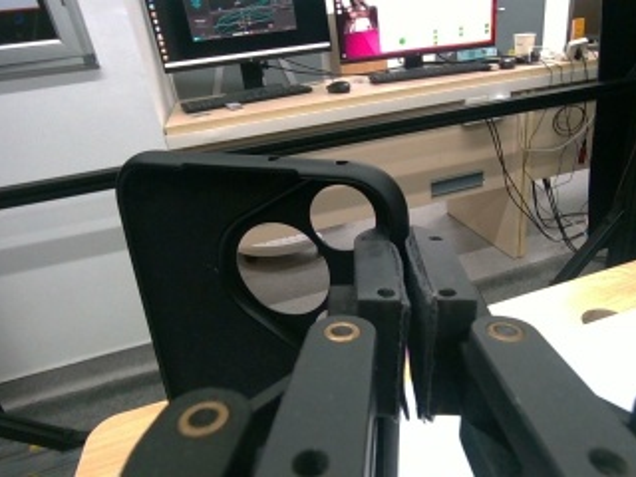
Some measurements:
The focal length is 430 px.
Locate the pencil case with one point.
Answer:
This photo doesn't show any pencil case.
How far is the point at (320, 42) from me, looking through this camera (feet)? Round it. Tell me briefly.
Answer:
5ft.
